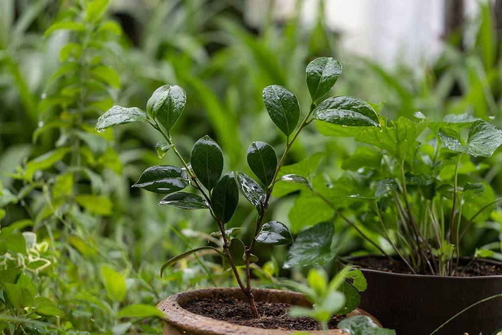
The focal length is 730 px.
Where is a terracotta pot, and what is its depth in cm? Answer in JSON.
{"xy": [217, 326], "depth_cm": 66.6}
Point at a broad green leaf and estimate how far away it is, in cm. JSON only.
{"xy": [393, 135], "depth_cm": 75.0}
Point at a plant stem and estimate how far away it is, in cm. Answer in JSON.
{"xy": [216, 219], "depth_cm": 72.7}
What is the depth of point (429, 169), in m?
0.838
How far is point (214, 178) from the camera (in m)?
0.731
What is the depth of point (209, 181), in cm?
73.1
